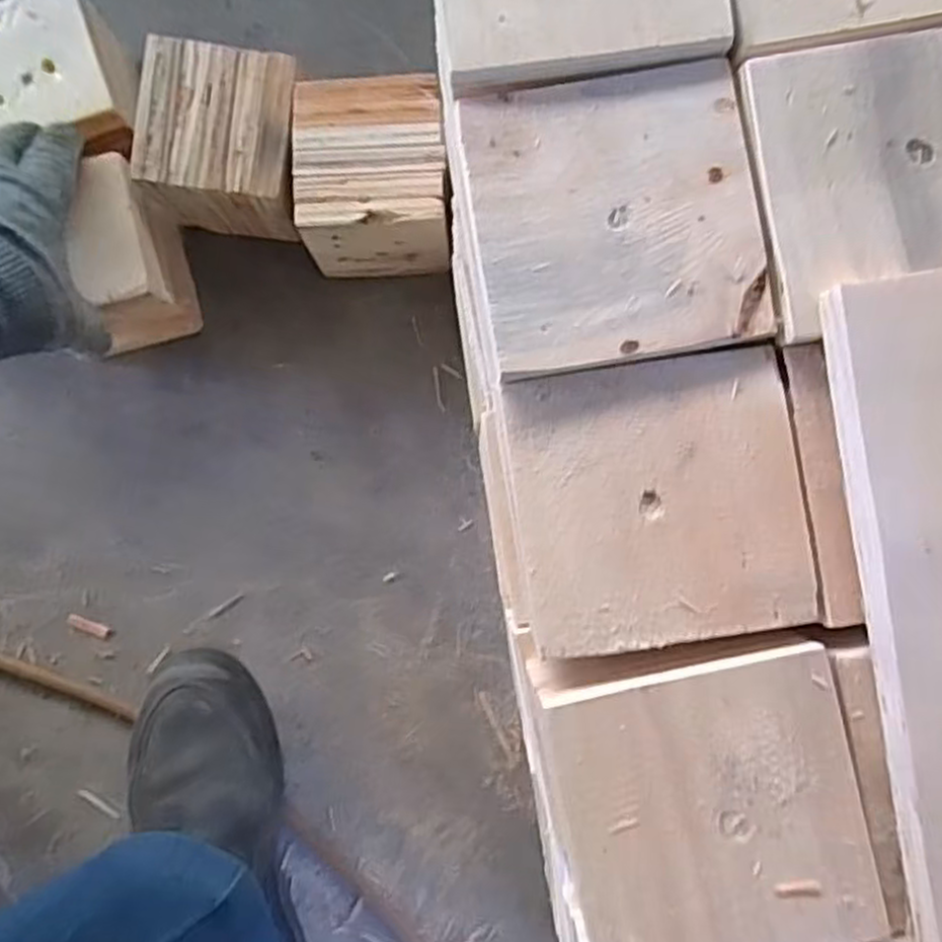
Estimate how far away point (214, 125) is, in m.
0.47
